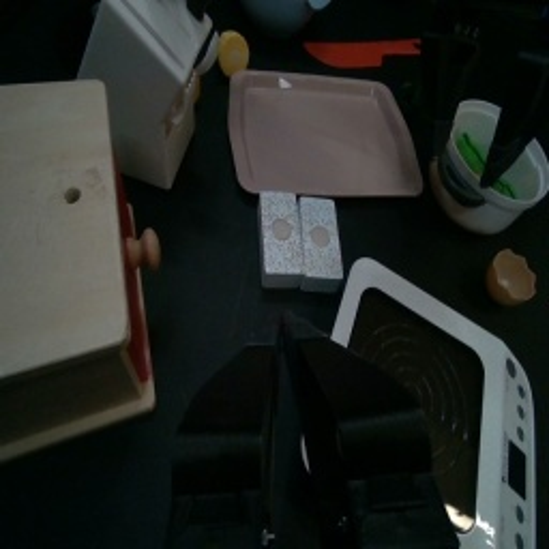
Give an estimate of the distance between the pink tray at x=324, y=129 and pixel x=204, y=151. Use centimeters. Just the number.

16.6

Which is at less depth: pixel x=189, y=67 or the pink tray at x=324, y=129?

pixel x=189, y=67

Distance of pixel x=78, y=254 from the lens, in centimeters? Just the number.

19.2

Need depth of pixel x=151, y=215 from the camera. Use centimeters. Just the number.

35.3

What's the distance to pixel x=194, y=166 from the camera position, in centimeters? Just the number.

38.9

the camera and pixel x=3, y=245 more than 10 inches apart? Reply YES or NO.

NO.

